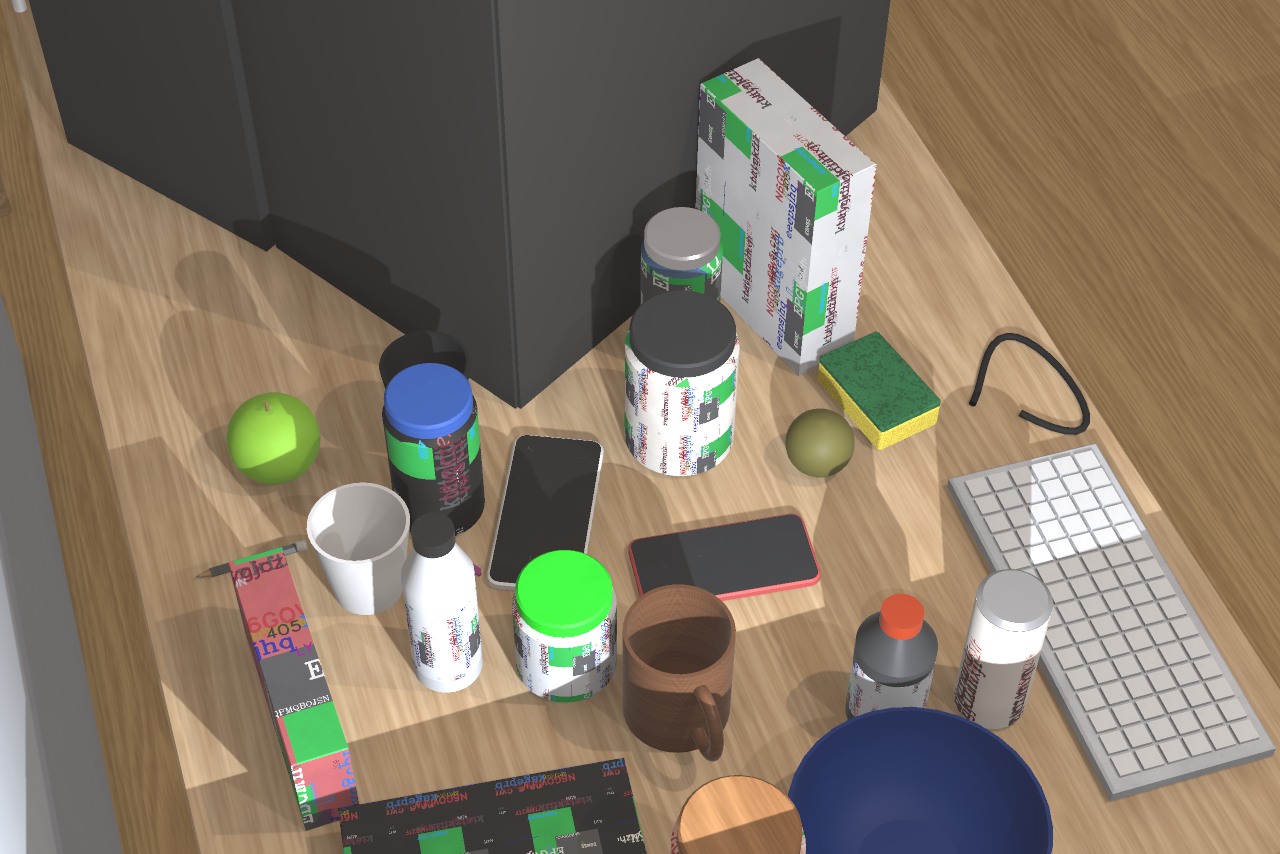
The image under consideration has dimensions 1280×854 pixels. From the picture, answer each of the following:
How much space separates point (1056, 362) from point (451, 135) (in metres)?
0.562

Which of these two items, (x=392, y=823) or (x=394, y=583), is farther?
(x=394, y=583)

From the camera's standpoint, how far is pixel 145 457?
1.651m

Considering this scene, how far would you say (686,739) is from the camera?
146.2 cm

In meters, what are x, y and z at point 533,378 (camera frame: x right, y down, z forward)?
(-0.088, -0.040, 1.678)

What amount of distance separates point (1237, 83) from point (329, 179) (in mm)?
1888

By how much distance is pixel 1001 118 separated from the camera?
305.5 cm

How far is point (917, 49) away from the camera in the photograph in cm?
315.9

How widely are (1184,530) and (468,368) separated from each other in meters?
1.267

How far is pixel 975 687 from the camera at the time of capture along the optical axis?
145.5cm

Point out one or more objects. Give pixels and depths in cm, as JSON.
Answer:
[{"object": "cup", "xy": [361, 536], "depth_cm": 156.4}, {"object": "box", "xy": [294, 687], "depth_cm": 140.4}]

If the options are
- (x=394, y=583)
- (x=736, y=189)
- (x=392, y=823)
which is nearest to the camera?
(x=392, y=823)

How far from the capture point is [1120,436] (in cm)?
264.9

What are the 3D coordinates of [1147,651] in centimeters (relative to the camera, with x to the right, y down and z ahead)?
(37.9, 16.8, 151.5)

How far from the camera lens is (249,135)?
1.703m

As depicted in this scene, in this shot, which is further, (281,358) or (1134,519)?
(281,358)

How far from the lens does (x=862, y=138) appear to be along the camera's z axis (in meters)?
1.910

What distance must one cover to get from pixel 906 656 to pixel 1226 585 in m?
1.211
